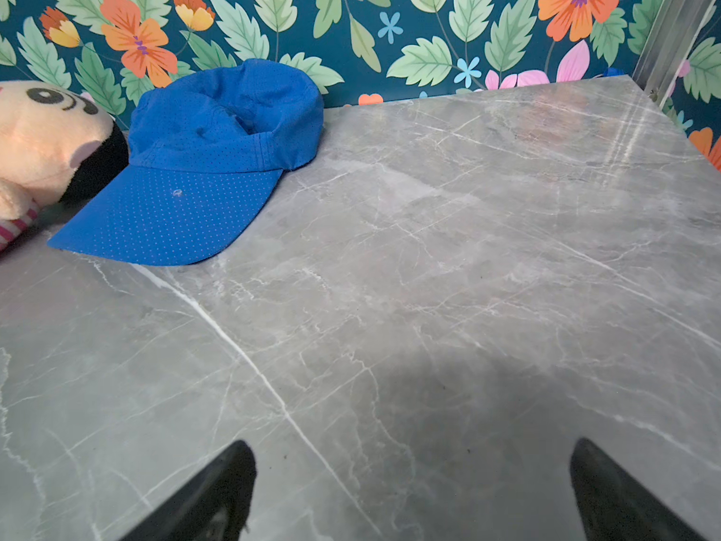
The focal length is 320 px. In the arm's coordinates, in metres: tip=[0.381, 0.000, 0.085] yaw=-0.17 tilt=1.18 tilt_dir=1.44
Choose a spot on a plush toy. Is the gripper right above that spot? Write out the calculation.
Plush toy: pixel (35, 148)
Going straight down, the gripper lands at: (420, 495)
Offset right in the image: about -0.301 m
Offset up in the image: about 0.220 m
Image right, in the arm's axes = (cos(yaw), sin(yaw)) = (cos(-0.17), sin(-0.17)) = (0.986, -0.169)
Image up, in the arm's axes = (-sin(yaw), cos(yaw)) = (0.169, 0.986)
Move = offset right * image right + offset up * image up = -0.301 * (0.986, -0.169) + 0.220 * (0.169, 0.986) = (-0.260, 0.268) m
Target = tip + move = (0.381, 0.000) + (-0.260, 0.268) = (0.121, 0.268) m
Distance to move = sqrt((-0.260)^2 + 0.268^2) = 0.373 m
Lined up (within 0.02 m)? 0.373 >= 0.02, so no
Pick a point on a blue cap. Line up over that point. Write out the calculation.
Blue cap: pixel (224, 128)
Going straight down, the gripper lands at: (420, 495)
Offset right in the image: about -0.166 m
Offset up in the image: about 0.262 m
Image right, in the arm's axes = (cos(yaw), sin(yaw)) = (cos(-0.17), sin(-0.17)) = (0.986, -0.169)
Image up, in the arm's axes = (-sin(yaw), cos(yaw)) = (0.169, 0.986)
Move = offset right * image right + offset up * image up = -0.166 * (0.986, -0.169) + 0.262 * (0.169, 0.986) = (-0.119, 0.286) m
Target = tip + move = (0.381, 0.000) + (-0.119, 0.286) = (0.262, 0.286) m
Distance to move = sqrt((-0.119)^2 + 0.286^2) = 0.310 m
Already lined up (within 0.02 m)? 0.310 >= 0.02, so no
